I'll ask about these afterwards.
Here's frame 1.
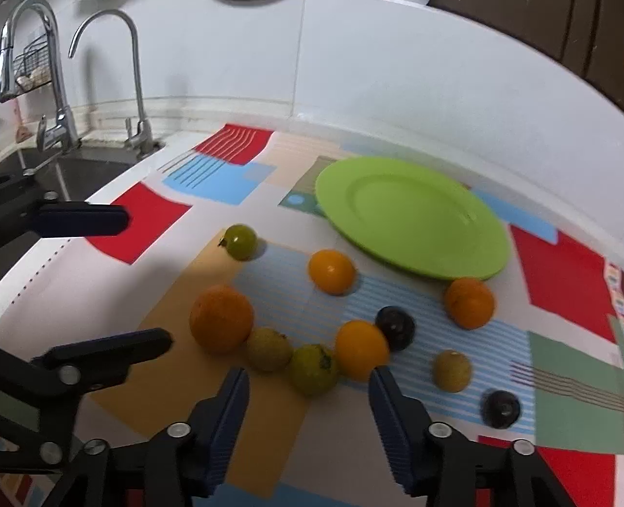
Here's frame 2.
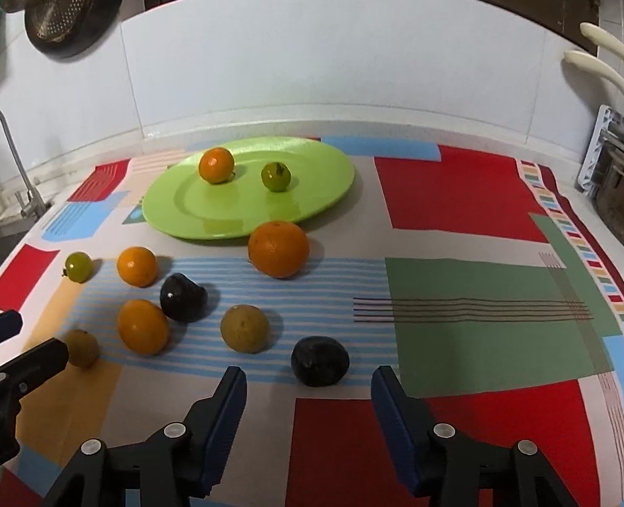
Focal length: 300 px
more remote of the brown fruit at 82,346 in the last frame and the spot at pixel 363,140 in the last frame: The spot at pixel 363,140 in the last frame
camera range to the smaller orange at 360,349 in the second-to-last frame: 0.160 m
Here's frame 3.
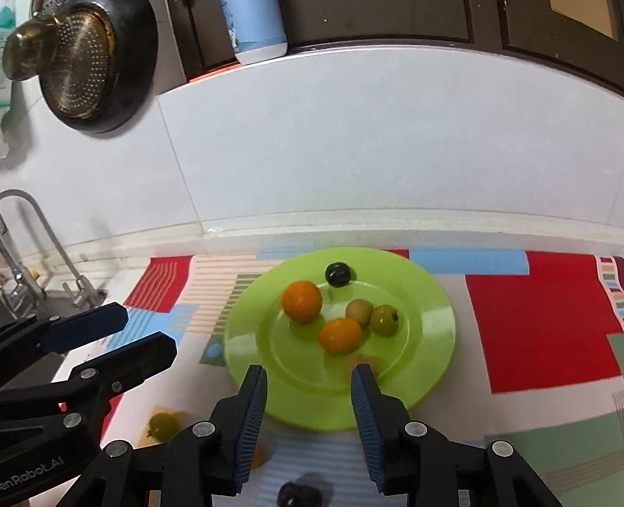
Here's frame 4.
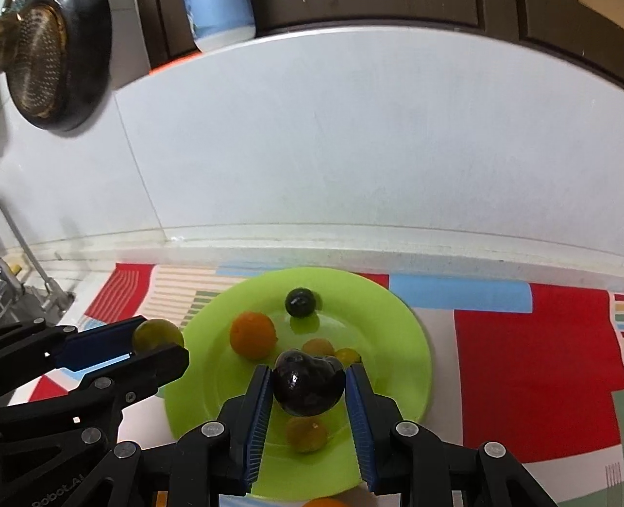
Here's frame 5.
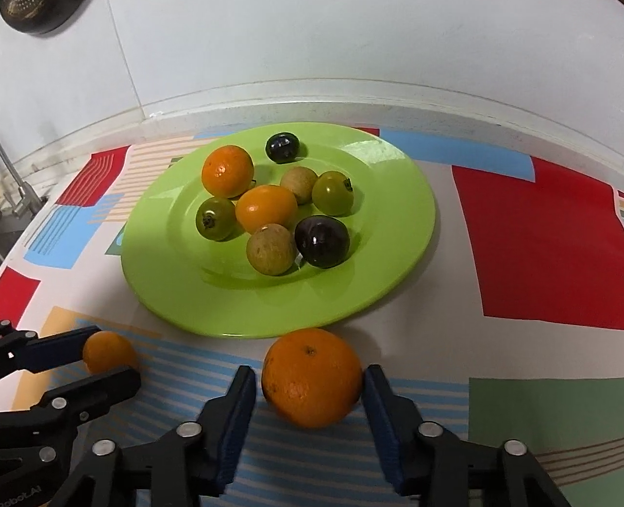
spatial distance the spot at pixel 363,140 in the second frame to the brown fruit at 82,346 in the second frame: 0.375 m
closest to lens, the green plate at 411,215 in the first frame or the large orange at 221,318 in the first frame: The large orange
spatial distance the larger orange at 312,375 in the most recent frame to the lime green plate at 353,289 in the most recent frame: 0.056 m
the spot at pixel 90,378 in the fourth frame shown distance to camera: 0.086 m
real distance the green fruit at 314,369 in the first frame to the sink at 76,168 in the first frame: 0.622 m
